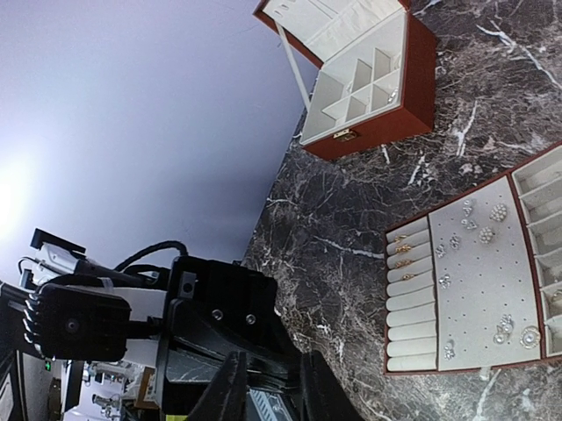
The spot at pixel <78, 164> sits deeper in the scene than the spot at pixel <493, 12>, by 36.6 centimetres.
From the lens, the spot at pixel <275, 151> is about 76.1 centimetres away.
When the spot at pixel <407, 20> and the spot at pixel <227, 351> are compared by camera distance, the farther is the spot at pixel <407, 20>.
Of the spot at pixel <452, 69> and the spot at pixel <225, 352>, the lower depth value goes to the spot at pixel <225, 352>.
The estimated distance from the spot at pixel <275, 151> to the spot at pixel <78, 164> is 49.6 centimetres.
